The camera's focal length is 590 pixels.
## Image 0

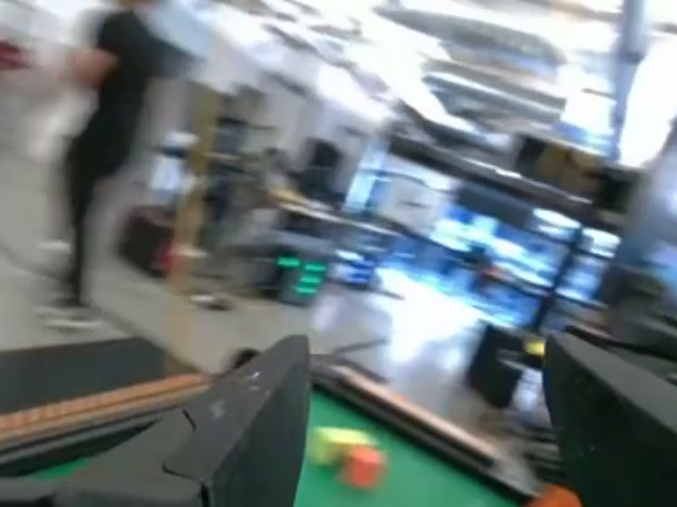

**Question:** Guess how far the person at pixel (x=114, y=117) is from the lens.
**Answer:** About 2.56 m

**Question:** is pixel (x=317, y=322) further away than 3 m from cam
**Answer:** Yes

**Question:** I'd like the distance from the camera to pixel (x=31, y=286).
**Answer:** About 3.00 m

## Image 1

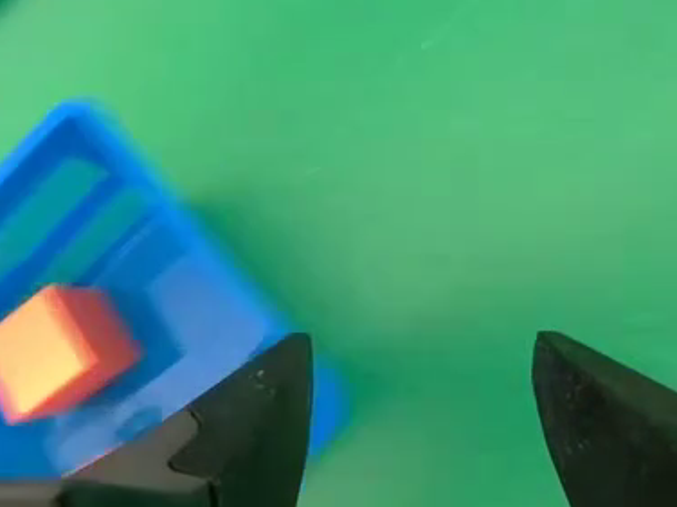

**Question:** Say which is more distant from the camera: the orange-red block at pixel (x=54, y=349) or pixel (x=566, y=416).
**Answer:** The orange-red block at pixel (x=54, y=349)

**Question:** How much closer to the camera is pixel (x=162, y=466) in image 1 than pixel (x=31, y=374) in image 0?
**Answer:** 2.11 m

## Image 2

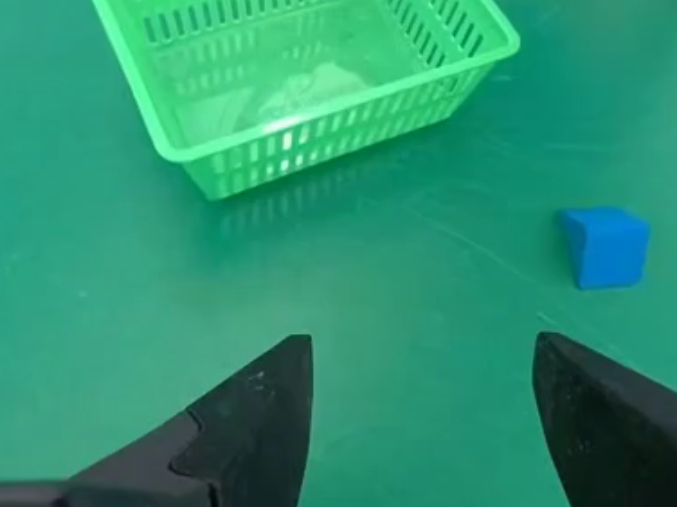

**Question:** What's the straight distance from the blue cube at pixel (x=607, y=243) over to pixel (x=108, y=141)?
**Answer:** About 0.23 m

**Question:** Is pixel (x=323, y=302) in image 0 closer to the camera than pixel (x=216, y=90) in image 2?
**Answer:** No

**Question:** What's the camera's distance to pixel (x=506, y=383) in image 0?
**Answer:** About 3.47 m

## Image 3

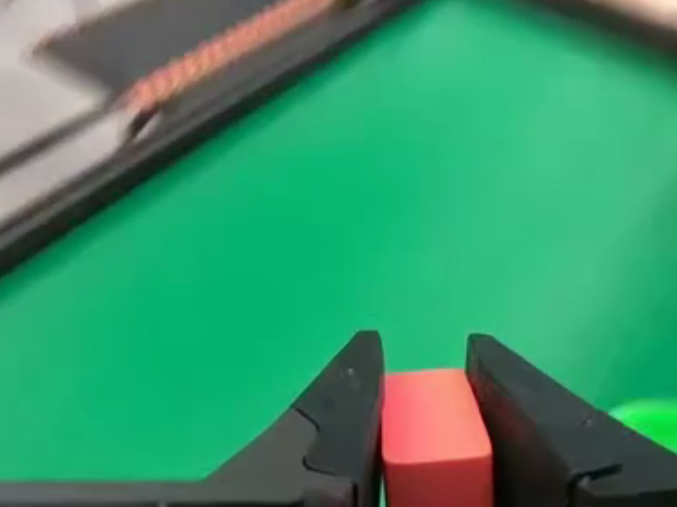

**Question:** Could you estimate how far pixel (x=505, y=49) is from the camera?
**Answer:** About 0.51 m

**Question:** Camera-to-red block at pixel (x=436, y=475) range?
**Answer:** About 0.07 m

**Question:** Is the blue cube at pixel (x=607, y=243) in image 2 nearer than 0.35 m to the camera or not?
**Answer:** Yes

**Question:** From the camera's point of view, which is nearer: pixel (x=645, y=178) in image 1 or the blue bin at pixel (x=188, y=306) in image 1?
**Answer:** Pixel (x=645, y=178) in image 1

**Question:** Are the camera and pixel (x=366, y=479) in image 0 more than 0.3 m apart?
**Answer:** Yes

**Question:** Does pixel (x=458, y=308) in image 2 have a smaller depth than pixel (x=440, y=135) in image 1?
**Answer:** No

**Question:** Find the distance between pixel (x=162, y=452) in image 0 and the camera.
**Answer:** About 0.06 m

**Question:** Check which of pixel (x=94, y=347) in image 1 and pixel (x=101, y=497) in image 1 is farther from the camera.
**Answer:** Pixel (x=94, y=347) in image 1

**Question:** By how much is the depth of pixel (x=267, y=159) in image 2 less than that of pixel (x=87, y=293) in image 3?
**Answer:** 0.09 m

